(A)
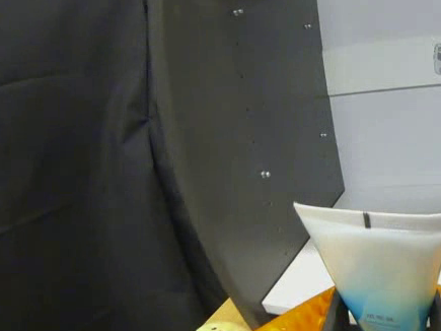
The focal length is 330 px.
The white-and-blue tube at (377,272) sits 95mm from the camera.
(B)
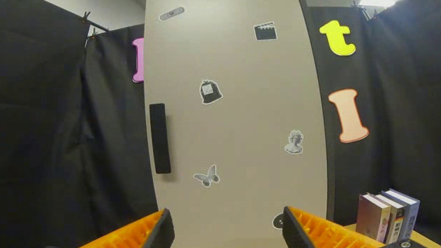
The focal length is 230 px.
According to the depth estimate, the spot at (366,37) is 1135mm from the camera.
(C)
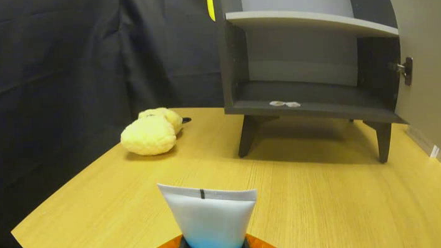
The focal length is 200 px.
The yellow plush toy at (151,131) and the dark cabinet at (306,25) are 432mm apart.
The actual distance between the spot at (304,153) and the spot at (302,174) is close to 83mm.
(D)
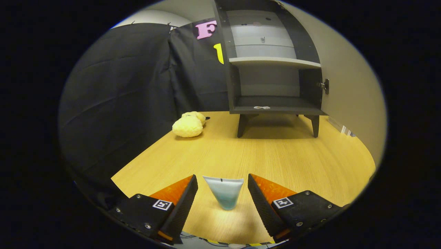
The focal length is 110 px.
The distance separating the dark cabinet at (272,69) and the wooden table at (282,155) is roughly 465mm.
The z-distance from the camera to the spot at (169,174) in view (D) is 276mm.
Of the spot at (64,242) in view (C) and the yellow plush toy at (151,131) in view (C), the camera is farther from the yellow plush toy at (151,131) in view (C).
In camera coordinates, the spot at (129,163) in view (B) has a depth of 1051mm.
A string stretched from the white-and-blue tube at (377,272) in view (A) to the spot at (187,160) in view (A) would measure 156mm.
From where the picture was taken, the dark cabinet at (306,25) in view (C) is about 360mm away.
